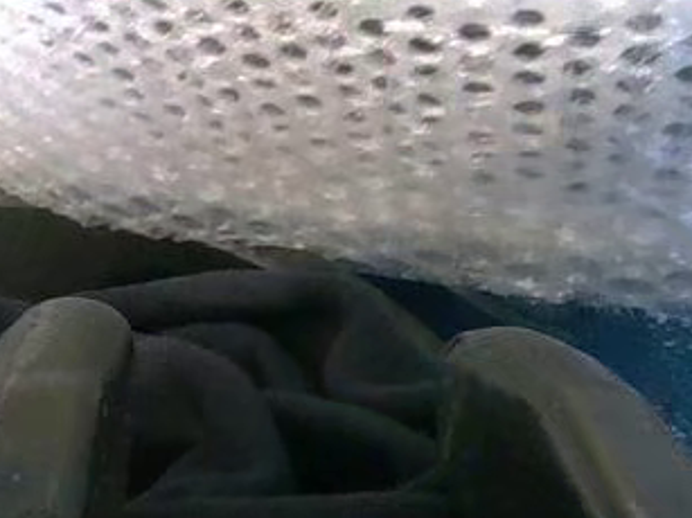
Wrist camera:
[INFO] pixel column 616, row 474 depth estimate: 68 mm
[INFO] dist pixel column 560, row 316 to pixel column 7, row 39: 119 mm
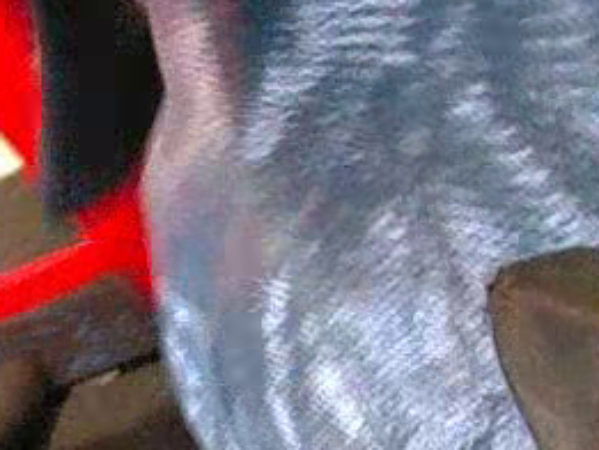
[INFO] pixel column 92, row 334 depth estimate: 680 mm
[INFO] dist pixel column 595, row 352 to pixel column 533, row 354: 11 mm
